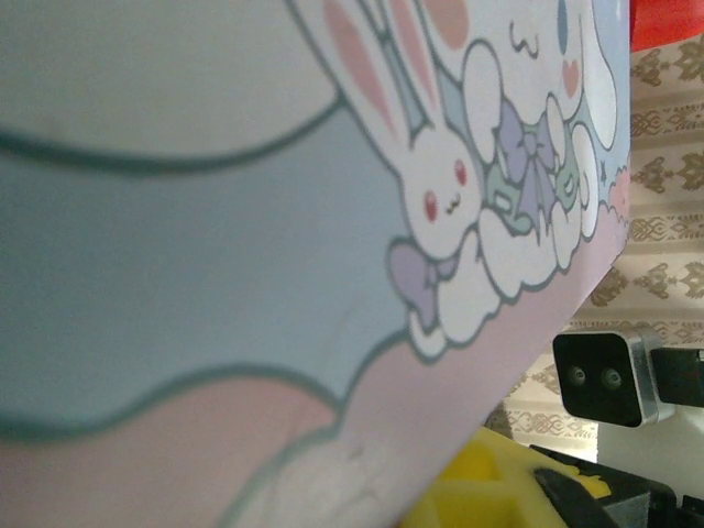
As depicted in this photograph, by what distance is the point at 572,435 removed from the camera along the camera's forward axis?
0.62 m

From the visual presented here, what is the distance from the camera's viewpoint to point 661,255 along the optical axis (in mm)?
565

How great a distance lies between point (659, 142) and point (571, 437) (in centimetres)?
42.5

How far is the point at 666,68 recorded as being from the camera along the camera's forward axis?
1.811ft

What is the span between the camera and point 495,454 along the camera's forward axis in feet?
0.23

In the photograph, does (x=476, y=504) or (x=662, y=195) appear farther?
(x=662, y=195)

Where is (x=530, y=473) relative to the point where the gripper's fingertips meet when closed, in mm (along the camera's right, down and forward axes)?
(23, -4, -33)

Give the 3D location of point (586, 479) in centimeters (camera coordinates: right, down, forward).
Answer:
(9.5, 8.8, 17.4)

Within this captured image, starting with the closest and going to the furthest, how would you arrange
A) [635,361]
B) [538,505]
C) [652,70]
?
[538,505] → [635,361] → [652,70]

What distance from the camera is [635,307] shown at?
58.0 centimetres

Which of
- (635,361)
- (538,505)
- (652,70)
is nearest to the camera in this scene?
(538,505)

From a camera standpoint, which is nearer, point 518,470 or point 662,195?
point 518,470

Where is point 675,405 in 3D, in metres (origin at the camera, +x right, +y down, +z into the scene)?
(0.134, 0.059, 0.177)

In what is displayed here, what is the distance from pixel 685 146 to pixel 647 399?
0.52 meters

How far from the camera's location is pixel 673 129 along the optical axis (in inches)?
21.75

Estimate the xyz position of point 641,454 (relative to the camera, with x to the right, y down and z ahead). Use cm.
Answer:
(12.4, 8.2, 18.3)

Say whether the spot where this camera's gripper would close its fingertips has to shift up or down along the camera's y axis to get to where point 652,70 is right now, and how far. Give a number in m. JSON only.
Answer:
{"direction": "up", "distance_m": 0.289}

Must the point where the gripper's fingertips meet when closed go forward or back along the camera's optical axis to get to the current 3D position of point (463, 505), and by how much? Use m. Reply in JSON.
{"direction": "back", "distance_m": 0.035}

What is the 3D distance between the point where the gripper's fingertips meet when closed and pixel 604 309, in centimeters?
60.9

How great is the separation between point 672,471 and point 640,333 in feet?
0.18

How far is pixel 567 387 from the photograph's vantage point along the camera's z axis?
0.21 m

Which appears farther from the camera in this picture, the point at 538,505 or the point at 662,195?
the point at 662,195

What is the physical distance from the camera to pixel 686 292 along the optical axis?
1.825 feet

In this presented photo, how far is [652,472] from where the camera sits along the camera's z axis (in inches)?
7.06

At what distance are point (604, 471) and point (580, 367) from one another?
0.04 metres

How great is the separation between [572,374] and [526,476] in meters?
0.17

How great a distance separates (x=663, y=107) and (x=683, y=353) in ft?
1.72
